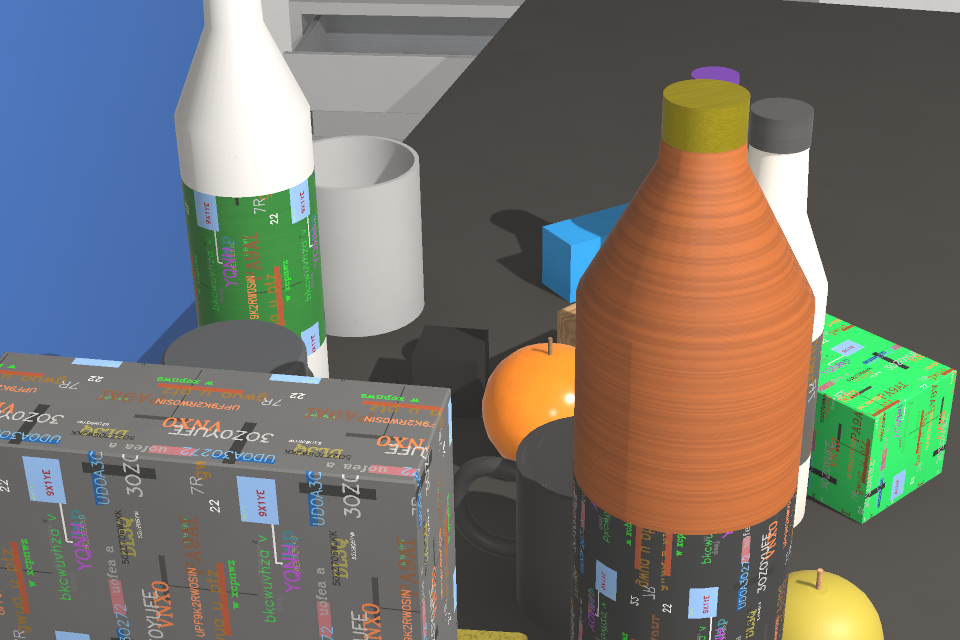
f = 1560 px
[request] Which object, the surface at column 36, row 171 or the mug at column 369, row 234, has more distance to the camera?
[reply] Farther: the surface at column 36, row 171
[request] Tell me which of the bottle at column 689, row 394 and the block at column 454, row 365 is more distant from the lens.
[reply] The farther one is the block.
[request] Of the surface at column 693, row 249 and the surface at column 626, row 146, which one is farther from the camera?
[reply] The surface at column 626, row 146 lies farther out.
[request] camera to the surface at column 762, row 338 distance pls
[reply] Approximately 54.3 cm.
